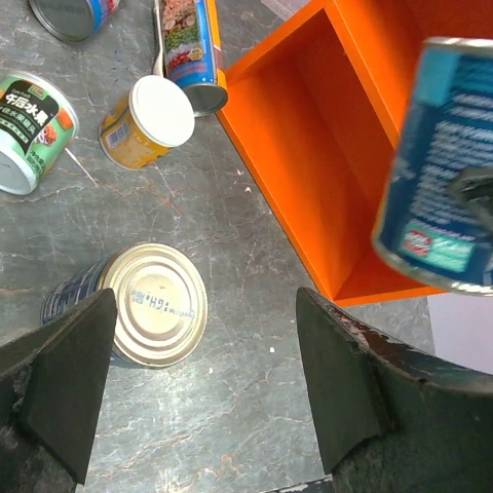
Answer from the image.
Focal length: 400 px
Cropping steadily from the left border, which object starts losing pixels first: the green-labelled can at column 13, row 131 or the yellow white-lidded can at column 148, row 121?
Answer:
the green-labelled can
Looking at this photo, which side of the yellow white-lidded can at column 148, row 121 holds the green-labelled can at column 13, row 131, left or right?
Answer:
left
